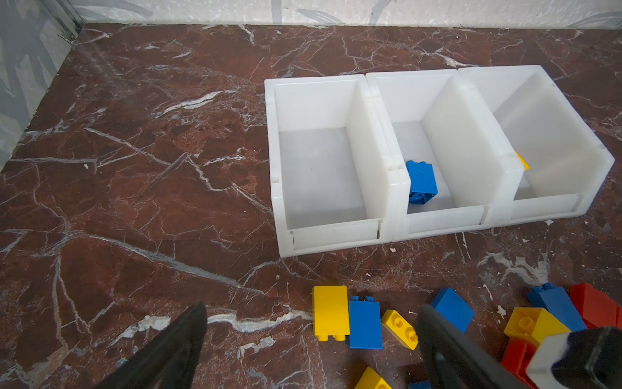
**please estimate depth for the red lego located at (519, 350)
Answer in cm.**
About 20.8 centimetres

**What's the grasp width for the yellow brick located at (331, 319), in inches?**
About 1.3 inches

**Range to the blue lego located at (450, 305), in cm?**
About 22.4 centimetres

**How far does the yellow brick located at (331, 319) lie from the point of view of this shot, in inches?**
About 7.8 inches

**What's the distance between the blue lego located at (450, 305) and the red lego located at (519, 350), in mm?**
About 67 millimetres

